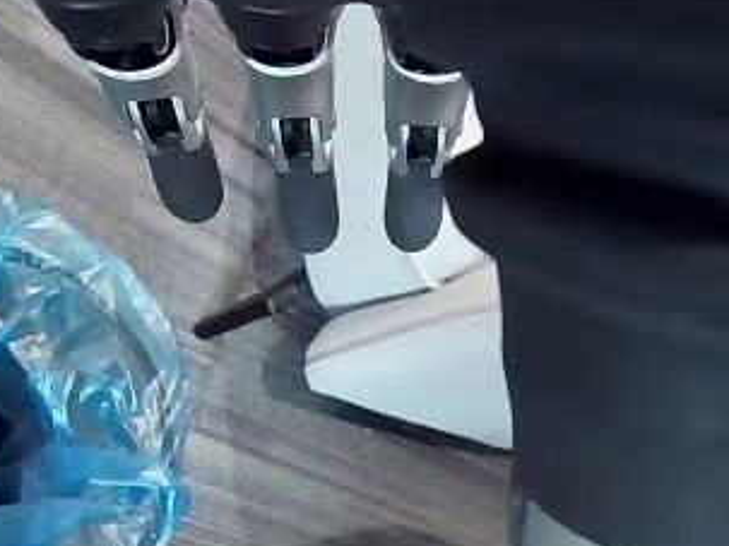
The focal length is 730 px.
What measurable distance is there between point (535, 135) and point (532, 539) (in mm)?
44

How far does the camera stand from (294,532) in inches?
31.00

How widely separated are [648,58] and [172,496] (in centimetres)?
43.6

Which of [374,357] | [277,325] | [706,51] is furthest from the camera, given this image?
[277,325]

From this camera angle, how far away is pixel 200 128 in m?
0.15

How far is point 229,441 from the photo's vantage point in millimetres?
767

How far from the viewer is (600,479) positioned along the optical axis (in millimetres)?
68

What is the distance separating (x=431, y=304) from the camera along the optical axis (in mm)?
572

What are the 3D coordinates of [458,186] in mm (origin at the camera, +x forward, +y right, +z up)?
(70, 9, 8)

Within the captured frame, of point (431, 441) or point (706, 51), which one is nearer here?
point (706, 51)

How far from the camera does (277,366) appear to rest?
0.82 metres

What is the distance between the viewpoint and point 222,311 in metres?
0.80

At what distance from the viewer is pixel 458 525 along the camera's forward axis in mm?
933

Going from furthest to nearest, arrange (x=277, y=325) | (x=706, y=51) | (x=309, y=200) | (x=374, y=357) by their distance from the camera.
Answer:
(x=277, y=325)
(x=374, y=357)
(x=309, y=200)
(x=706, y=51)

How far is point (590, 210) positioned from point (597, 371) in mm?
15

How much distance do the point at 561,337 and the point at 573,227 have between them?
0.038ft

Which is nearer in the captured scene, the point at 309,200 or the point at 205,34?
the point at 309,200

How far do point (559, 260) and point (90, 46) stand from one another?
0.290ft

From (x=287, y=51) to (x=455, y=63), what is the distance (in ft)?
0.26

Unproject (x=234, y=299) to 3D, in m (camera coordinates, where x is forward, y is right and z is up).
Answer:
(0.813, -0.141, -0.032)

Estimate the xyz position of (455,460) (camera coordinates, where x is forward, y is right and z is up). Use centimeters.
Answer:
(95.2, 12.2, -25.6)

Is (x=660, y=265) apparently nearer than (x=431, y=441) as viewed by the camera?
Yes

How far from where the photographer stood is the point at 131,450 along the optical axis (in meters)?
0.44
